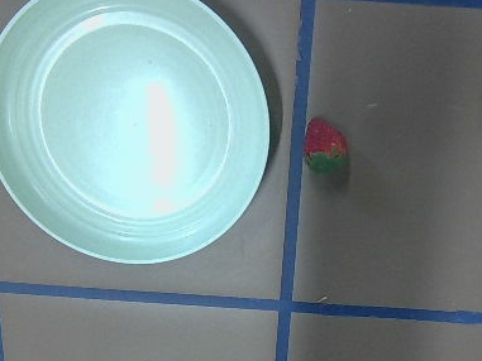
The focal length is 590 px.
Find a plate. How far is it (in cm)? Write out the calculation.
Location: (125, 107)
Edges: (19, 12), (232, 225)
Size in the image = sqrt((232 - 19)**2 + (225 - 12)**2) = 301 px
True size ~ 19.5 cm
Depth = focal length * true size / size in the image = 590 * 19.5 / 301 = 38.2 cm
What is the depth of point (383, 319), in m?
0.47
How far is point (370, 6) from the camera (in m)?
0.40
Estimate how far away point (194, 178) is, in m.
0.43
